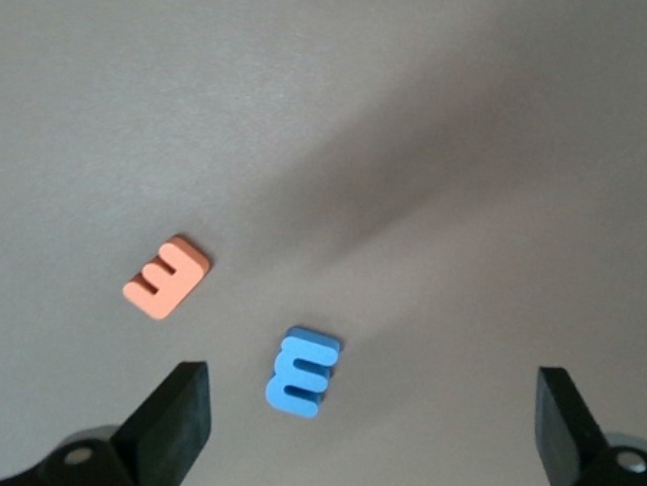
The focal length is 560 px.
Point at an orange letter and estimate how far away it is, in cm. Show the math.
Location: (168, 278)
Endpoints: (139, 308), (194, 249)
Apparent size = sqrt((194 - 139)**2 + (308 - 249)**2) = 81 px
Actual size ~ 3.4 cm
Depth = focal length * actual size / apparent size = 560 * 3.4 / 81 = 23.5 cm
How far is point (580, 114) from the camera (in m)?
0.215
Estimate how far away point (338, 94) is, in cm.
21.0
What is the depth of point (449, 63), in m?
0.208
